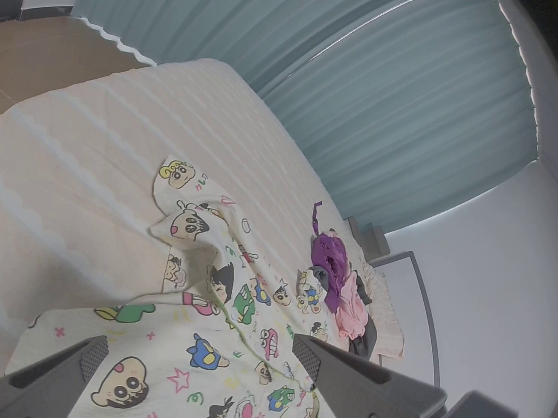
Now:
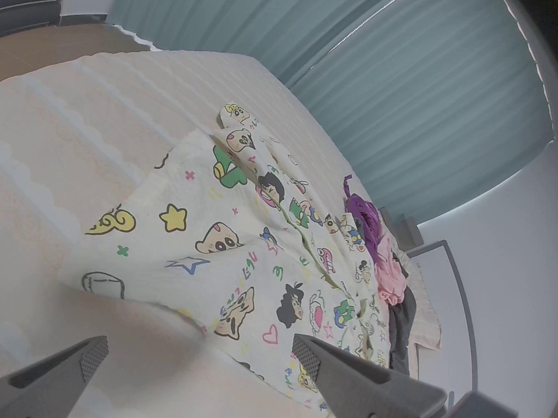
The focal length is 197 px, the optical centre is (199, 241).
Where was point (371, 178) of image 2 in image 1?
[342, 190]
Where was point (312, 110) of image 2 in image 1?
[287, 118]
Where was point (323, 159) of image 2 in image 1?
[292, 192]
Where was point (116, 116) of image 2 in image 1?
[18, 258]
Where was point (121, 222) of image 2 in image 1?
out of view
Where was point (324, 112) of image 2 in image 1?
[299, 121]
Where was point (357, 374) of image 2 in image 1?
on the gripper
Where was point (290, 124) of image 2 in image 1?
[259, 156]
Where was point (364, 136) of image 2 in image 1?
[338, 148]
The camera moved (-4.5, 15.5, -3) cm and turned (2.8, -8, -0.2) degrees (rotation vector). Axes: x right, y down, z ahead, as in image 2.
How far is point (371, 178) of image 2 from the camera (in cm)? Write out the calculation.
Same point in image 1: (342, 190)
Lens distortion: too large to triangulate
Depth by eye ≈ 125.7 cm
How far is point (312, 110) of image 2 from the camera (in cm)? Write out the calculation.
Same point in image 1: (287, 118)
Lens distortion: too large to triangulate
Depth by eye ≈ 112.5 cm
